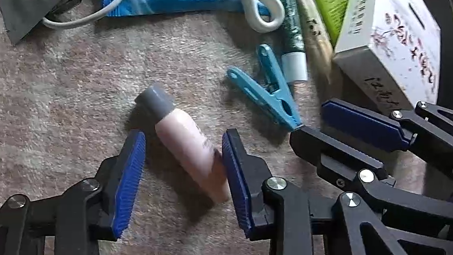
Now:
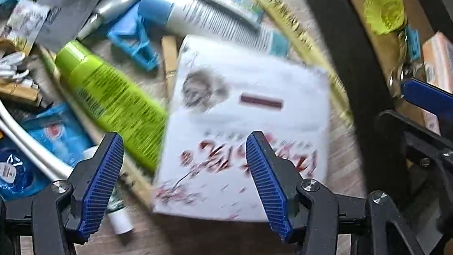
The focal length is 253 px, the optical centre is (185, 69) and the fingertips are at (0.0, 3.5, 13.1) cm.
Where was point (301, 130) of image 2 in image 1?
[431, 54]
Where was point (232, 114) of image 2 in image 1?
[406, 10]
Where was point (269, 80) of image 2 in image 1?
[419, 7]
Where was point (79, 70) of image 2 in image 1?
out of view
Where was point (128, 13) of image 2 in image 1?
out of view
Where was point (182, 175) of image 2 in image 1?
[386, 29]
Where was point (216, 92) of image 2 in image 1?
out of view
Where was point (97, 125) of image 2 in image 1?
out of view
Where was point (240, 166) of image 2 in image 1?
[409, 50]
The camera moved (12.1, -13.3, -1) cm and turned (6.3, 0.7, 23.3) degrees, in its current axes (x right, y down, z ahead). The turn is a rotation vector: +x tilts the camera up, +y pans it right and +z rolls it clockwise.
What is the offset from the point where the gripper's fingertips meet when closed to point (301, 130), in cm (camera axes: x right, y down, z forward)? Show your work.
In image 1: (431, 54)
Lens distortion: too large to triangulate
Depth ≈ 16.7 cm
Right of the camera ≈ 8.5 cm
Down from the camera ≈ 4.4 cm
From the fingertips = (right, down, depth) - fingertips = (8.5, 4.4, 16.7) - (0.0, 3.5, 13.1) = (8.5, 0.9, 3.6) cm
If I closed now, would that point be between the fingertips? no
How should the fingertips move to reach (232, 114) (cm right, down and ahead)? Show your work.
In image 1: (406, 10)
Lens distortion: too large to triangulate
Depth ≈ 16.7 cm
Right of the camera = (x - centre x) * depth / focal length = (232 - 185) * 16.7 / 253 = 3.1 cm
Down from the camera = (y - centre y) * depth / focal length = (114 - 69) * 16.7 / 253 = 3.0 cm
From the fingertips = (right, down, depth) - fingertips = (3.1, 3.0, 16.7) - (0.0, 3.5, 13.1) = (3.1, -0.5, 3.6) cm
If I closed now, would that point be between the fingertips? no
